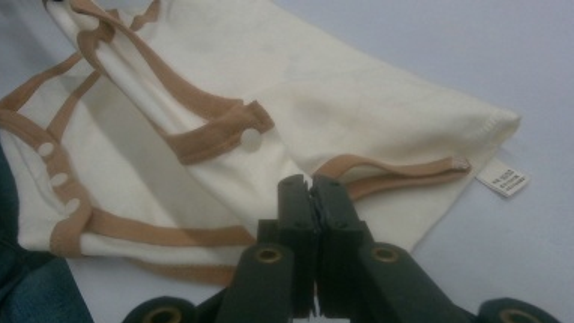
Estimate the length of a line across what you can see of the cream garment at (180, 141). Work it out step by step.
Physical size ~ 28.3 cm
Opposite edges: (3, 141), (501, 141)
Apparent size = 501 - 3 = 498 px
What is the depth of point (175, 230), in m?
0.15
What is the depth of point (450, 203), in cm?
16.6
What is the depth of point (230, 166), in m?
0.14
